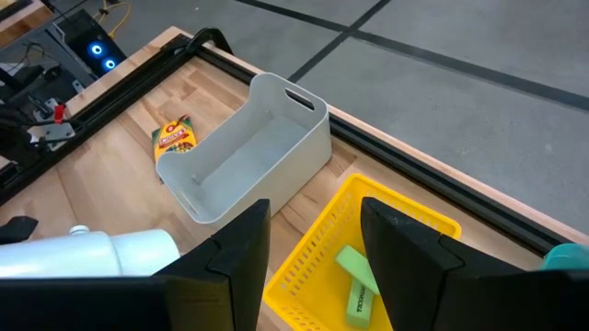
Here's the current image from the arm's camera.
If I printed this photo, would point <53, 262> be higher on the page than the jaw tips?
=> No.
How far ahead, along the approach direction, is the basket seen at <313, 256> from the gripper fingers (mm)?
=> Approx. 153 mm.
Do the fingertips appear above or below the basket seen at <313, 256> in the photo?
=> Above.
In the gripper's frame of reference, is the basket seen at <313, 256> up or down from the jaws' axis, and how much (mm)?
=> 137 mm down.
